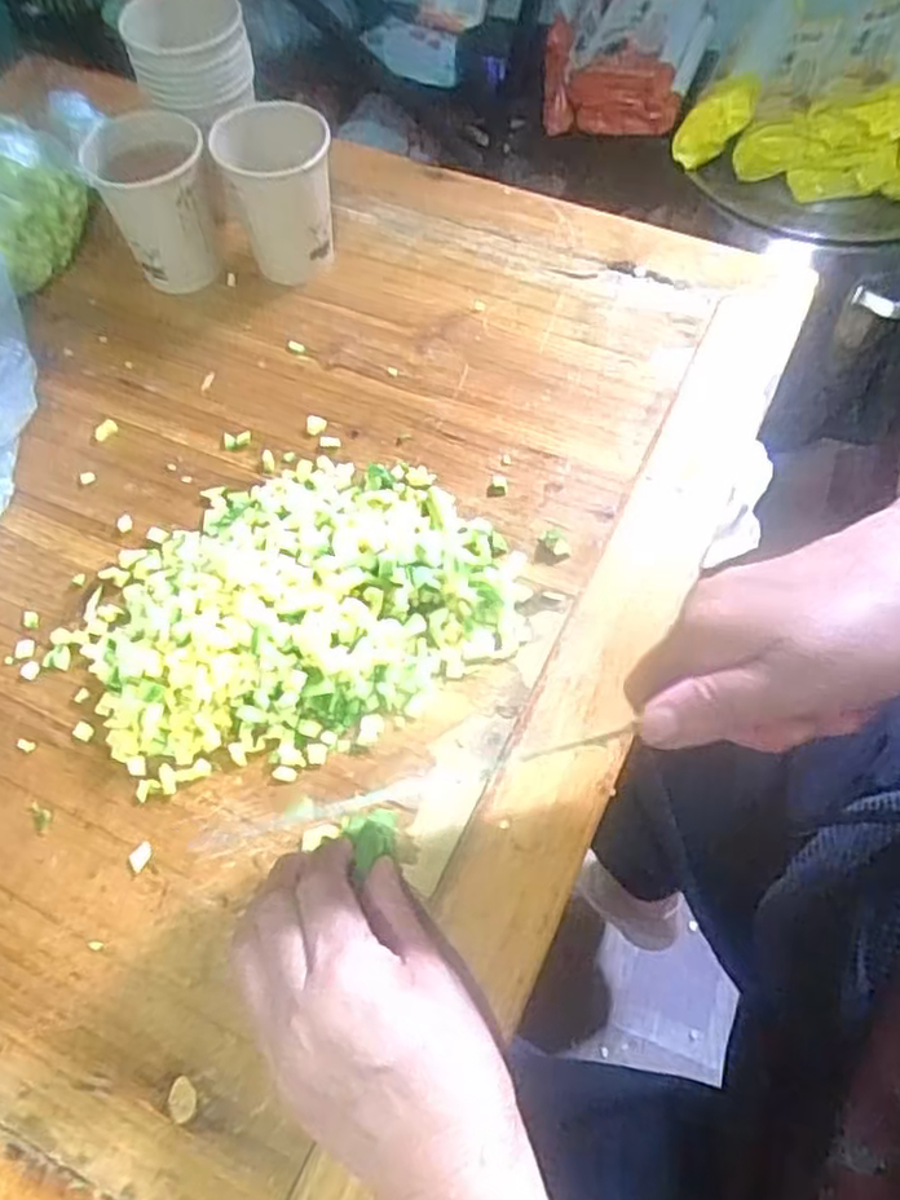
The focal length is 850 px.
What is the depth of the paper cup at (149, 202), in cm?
54.9
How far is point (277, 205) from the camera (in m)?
0.52
